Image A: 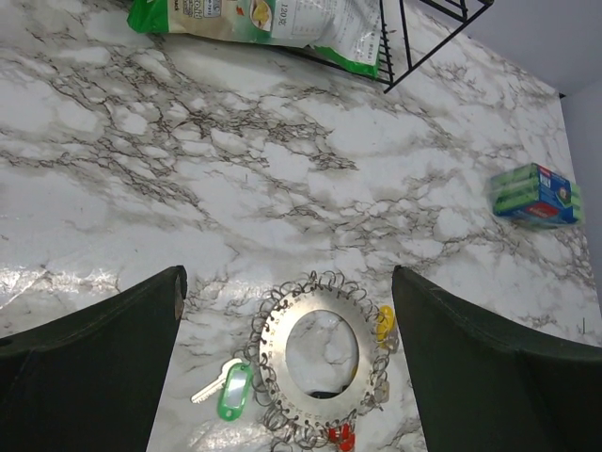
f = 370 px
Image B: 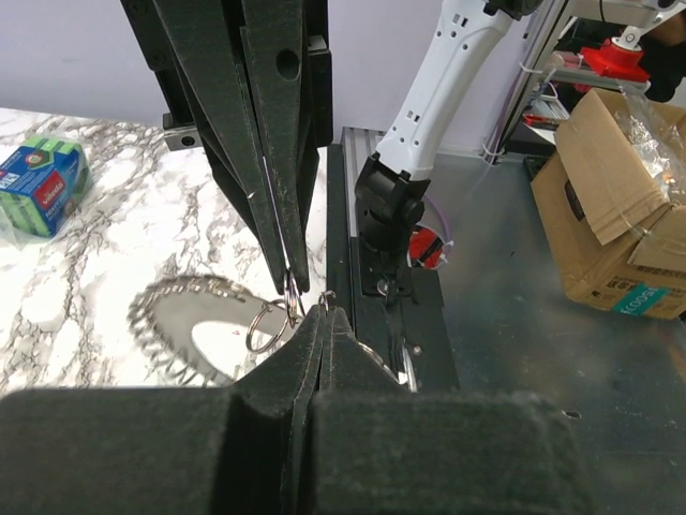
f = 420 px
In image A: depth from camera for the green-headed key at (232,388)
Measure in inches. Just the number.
12.9

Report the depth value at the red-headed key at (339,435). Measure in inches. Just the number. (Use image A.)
14.3

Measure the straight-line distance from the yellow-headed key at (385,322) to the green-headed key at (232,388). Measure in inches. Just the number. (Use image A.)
7.4

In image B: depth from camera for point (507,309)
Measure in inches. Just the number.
23.3

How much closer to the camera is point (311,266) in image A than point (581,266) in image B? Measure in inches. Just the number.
7.5

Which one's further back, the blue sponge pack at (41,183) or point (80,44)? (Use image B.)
point (80,44)

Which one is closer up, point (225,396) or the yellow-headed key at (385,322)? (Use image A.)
point (225,396)

